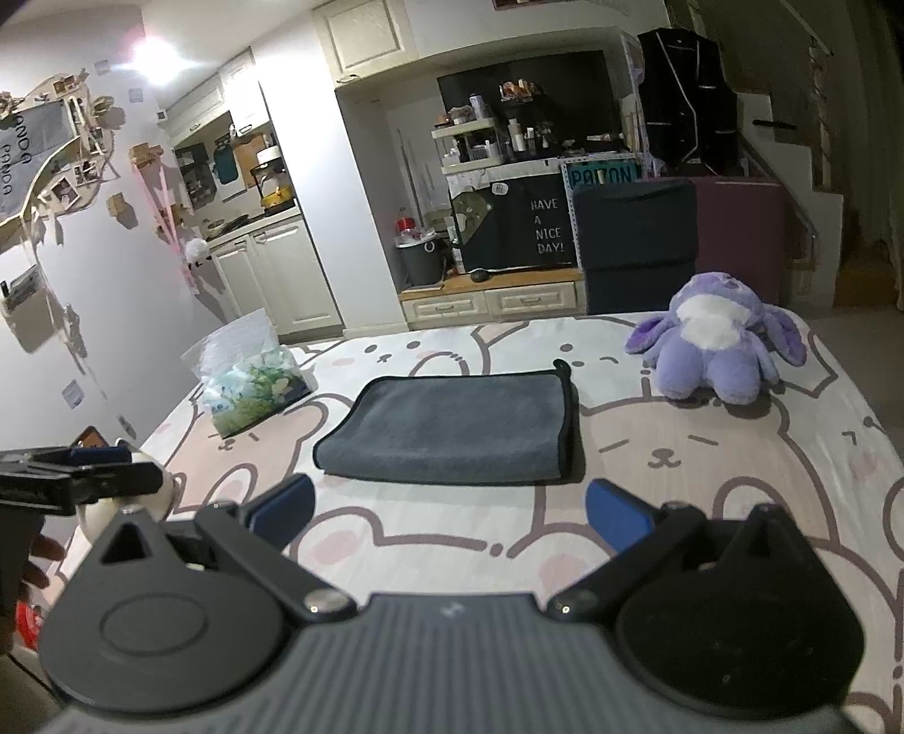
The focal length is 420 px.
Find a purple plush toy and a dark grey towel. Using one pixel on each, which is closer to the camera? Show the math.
Purple plush toy: at (704, 343), depth: about 40.5 cm
Dark grey towel: at (494, 429), depth: about 46.1 cm
Comparison: 40.5 < 46.1
Closer: purple plush toy
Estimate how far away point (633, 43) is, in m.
1.230
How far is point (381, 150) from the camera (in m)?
2.113
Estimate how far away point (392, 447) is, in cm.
46.9
